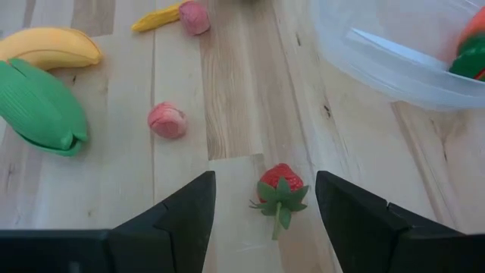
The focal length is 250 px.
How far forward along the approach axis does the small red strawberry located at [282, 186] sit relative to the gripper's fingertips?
Roughly 0.04 m.
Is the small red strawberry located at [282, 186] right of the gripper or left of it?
Right for the small red strawberry located at [282, 186].
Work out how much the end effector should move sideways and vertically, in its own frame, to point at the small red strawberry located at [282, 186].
Shift 0.01 m right and 0.03 m down.
